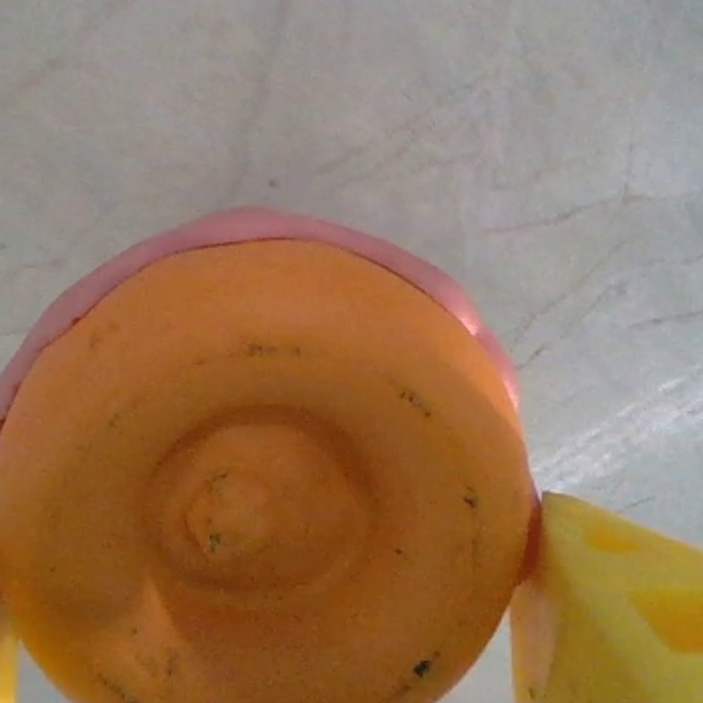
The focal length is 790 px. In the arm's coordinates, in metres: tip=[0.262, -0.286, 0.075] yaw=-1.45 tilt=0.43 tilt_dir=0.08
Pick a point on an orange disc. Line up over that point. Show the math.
Orange disc: pixel (260, 482)
Where the gripper would land: (263, 551)
Error right in the picture ≈ -0.001 m
Error up in the picture ≈ 0.012 m
Picture right, in the arm's axes = (cos(yaw), sin(yaw)) = (cos(-1.45), sin(-1.45)) = (0.121, -0.993)
Picture up, in the arm's axes = (-sin(yaw), cos(yaw)) = (0.993, 0.121)
Move = error right * picture right + error up * picture up = -0.001 * (0.121, -0.993) + 0.012 * (0.993, 0.121) = (0.012, 0.002) m
New position = tip + move = (0.262, -0.286) + (0.012, 0.002) = (0.274, -0.284) m
Distance to move = sqrt(0.012^2 + 0.002^2) = 0.012 m
Lined up before the move (within 0.02 m)? 0.012 < 0.02, so yes
